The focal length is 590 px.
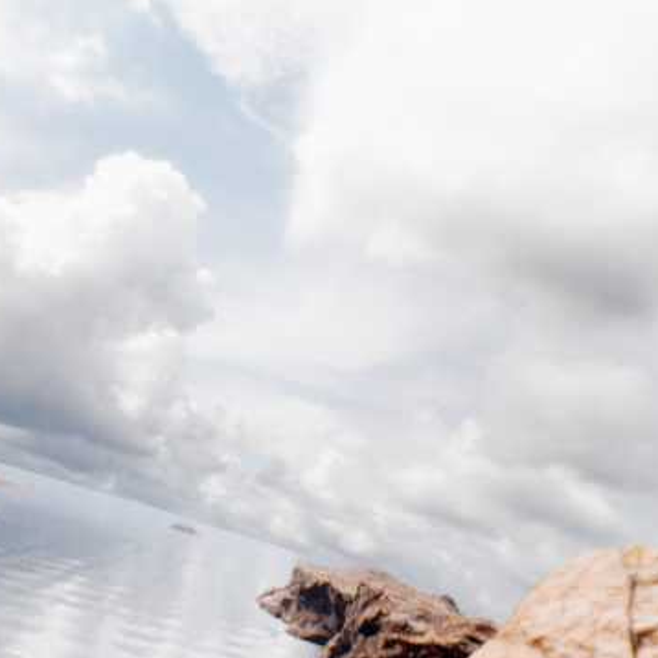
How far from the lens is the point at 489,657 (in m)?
47.5

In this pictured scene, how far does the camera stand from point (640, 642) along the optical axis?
40999mm

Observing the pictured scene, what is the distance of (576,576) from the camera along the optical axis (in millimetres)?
48829

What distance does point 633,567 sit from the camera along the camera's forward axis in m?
46.7

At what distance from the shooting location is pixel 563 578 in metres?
49.3

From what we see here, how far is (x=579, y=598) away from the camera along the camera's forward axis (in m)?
46.7

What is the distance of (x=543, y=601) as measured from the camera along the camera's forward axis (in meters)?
48.5

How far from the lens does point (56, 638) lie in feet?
235

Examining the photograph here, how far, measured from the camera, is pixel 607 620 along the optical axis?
43.7 metres
